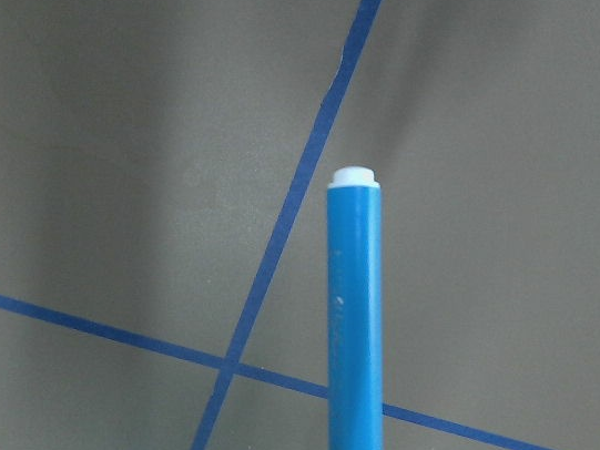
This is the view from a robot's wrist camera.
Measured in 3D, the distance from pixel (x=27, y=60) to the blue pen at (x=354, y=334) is 24.5 cm.
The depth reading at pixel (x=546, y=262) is 32.5 cm.
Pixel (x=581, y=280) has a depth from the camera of 33.0 cm.
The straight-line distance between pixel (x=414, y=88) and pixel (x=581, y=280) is 17.2 cm.
